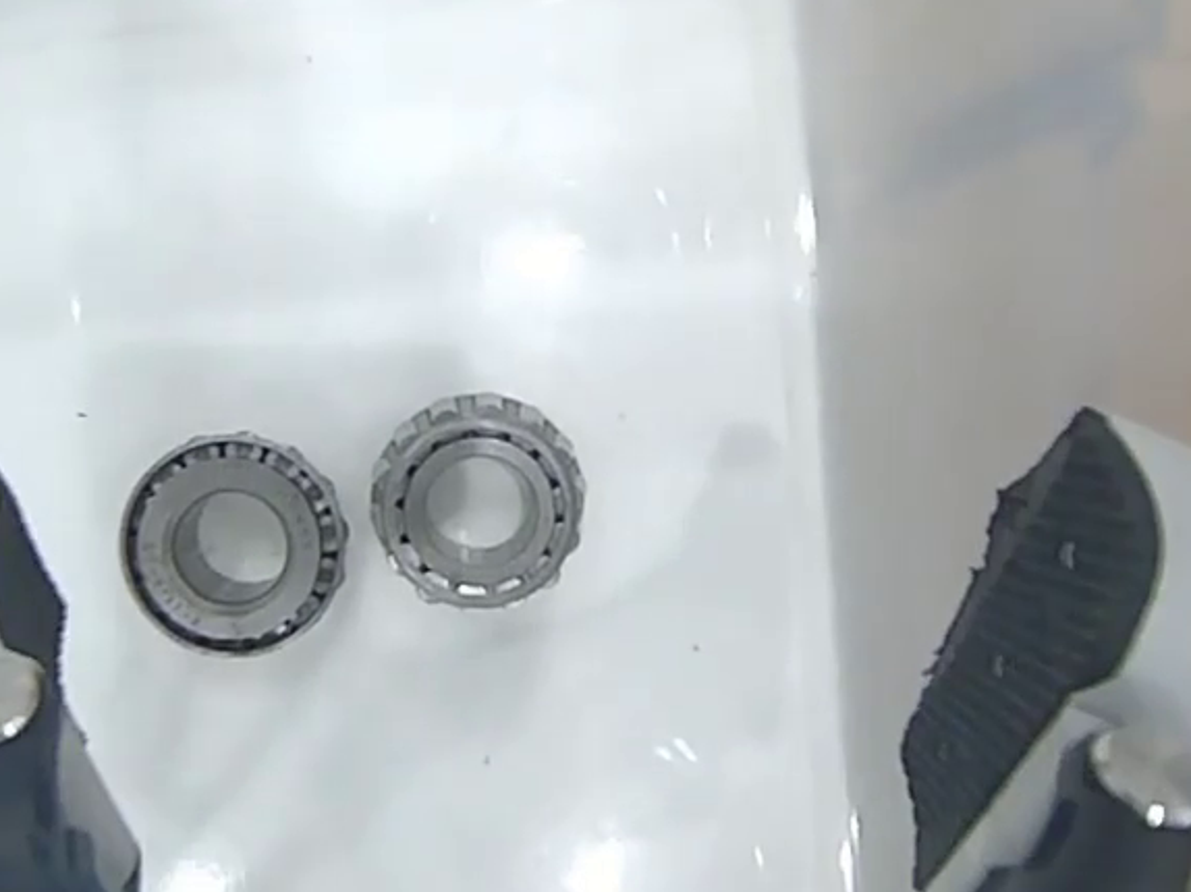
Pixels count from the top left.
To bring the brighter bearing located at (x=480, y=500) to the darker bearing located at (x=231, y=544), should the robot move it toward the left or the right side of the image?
left
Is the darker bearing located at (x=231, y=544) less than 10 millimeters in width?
no
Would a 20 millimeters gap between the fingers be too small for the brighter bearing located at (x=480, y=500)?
yes
